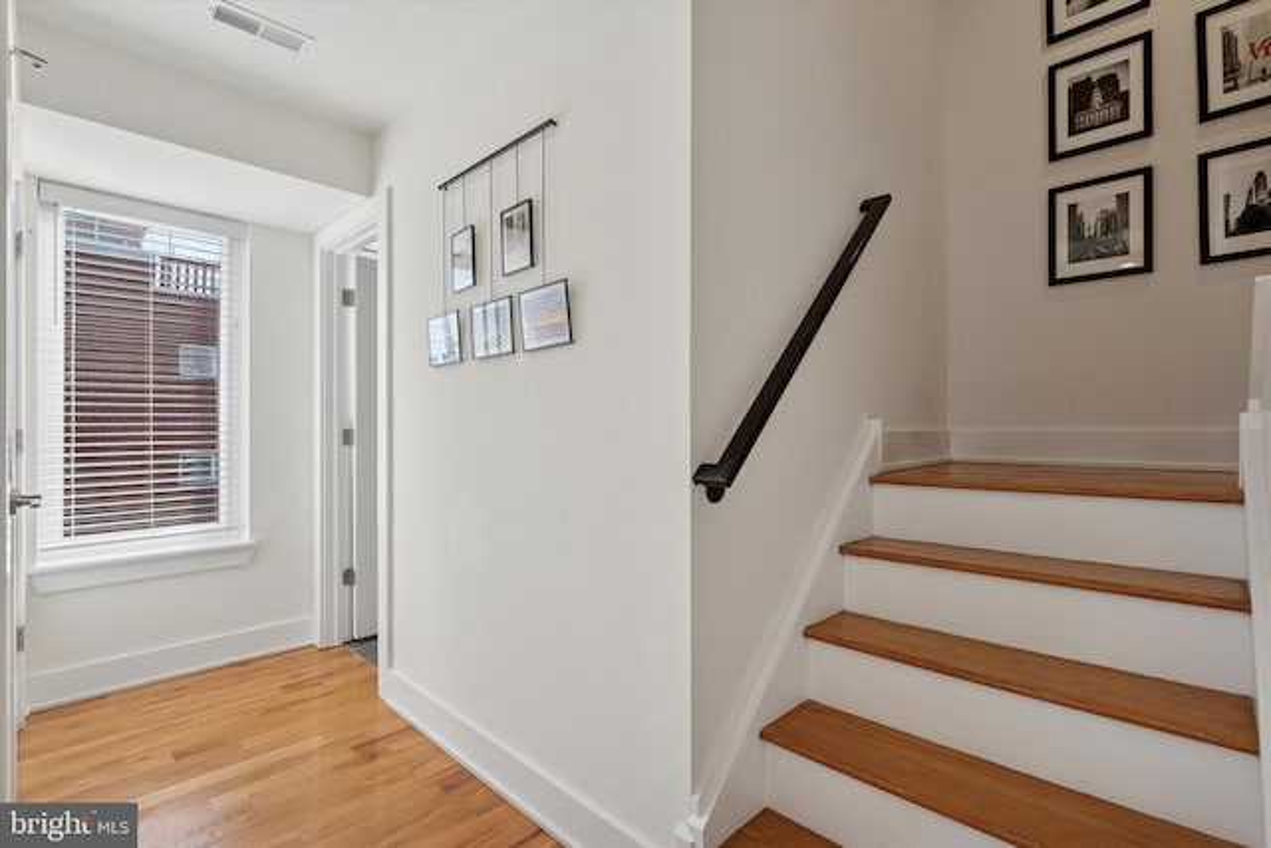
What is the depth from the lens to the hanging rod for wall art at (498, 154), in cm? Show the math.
Opposite edges: (437, 189), (557, 119)
Real size across the line of sight ≈ 46.2 cm
Apparent size = √((557 − 437)² + (189 − 119)²) = 139 px
Focal length ≈ 590 px
Depth = focal length × real size / apparent size = 590 × 46.2 / 139 = 196.1 cm
